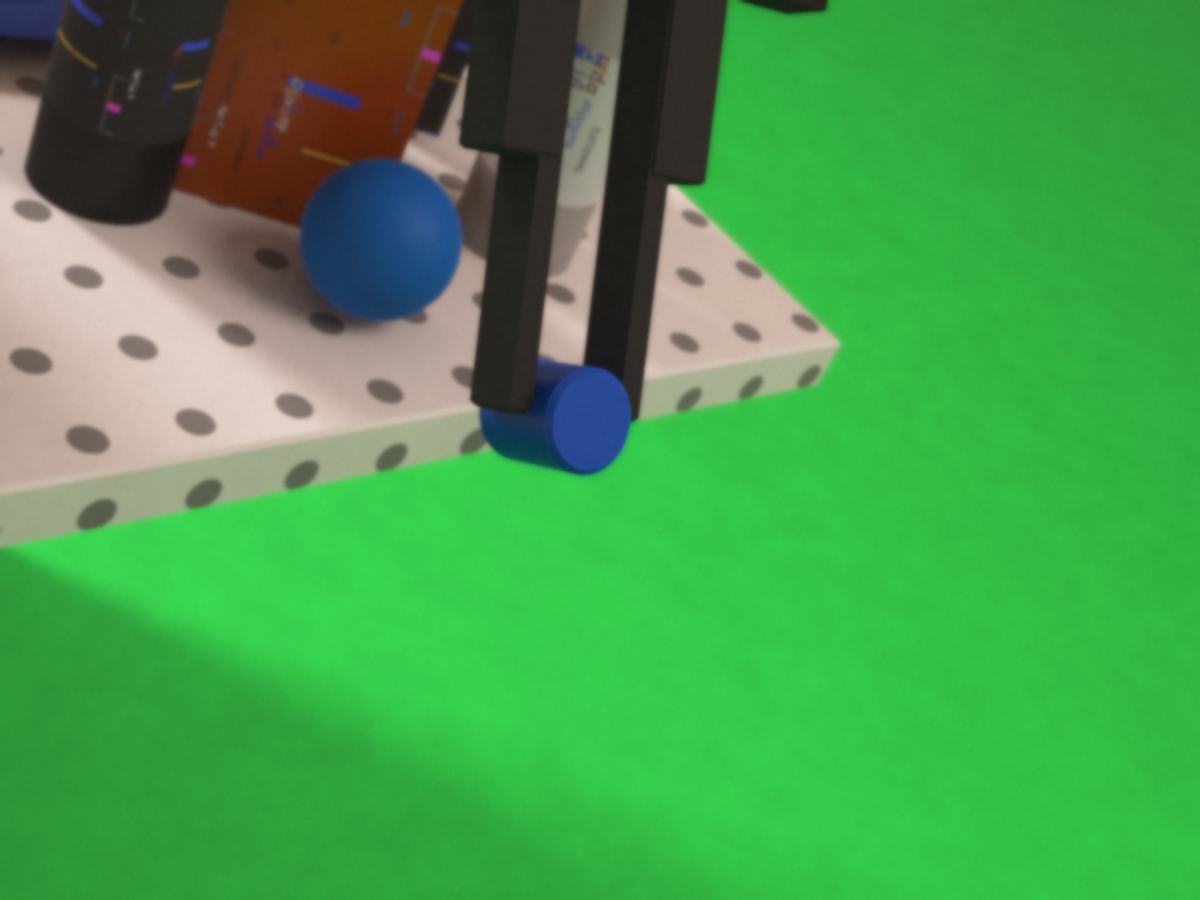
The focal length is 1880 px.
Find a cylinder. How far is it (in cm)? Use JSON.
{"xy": [564, 421], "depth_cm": 43.3}
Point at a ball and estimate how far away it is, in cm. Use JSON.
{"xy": [380, 240], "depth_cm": 74.0}
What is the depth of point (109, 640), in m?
1.683
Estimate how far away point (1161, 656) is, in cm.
234.4
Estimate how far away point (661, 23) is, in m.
0.446
